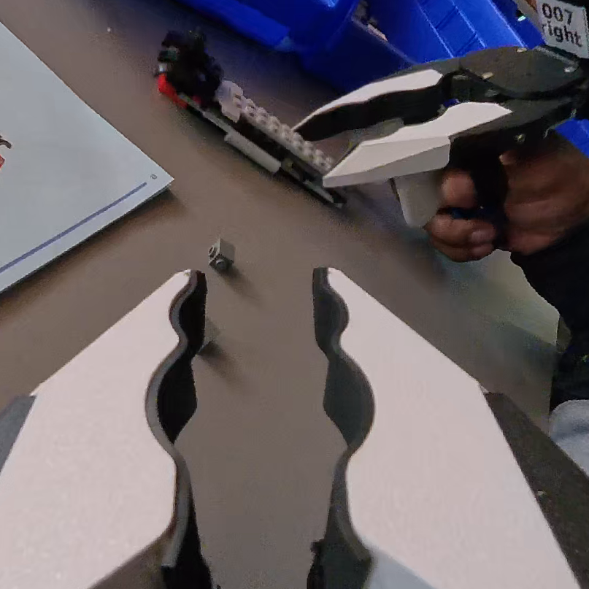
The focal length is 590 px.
Okay, the surface at x=128, y=232 versus the surface at x=528, y=568: which one's closer to the camera?
The surface at x=528, y=568 is closer to the camera.

Okay, the surface at x=268, y=128 versus the surface at x=449, y=428: which one's closer to the camera?
The surface at x=449, y=428 is closer to the camera.

Okay, the surface at x=520, y=300 versus the surface at x=14, y=533: which one's closer to the camera?
The surface at x=14, y=533 is closer to the camera.

Say how far the surface at x=449, y=428 is from the surface at x=268, y=128.
0.259 metres or so.

In this picture, how far from the camera is the surface at x=168, y=166?
The depth is 0.271 metres.

Based on this photo, what's the distance between the surface at x=520, y=300 and the surface at x=128, y=232?
It's about 0.352 metres.

